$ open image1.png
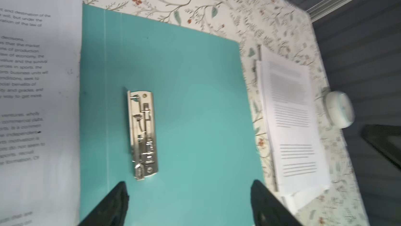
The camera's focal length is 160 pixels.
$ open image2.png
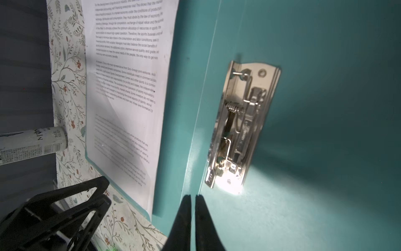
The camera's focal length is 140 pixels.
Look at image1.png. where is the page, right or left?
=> right
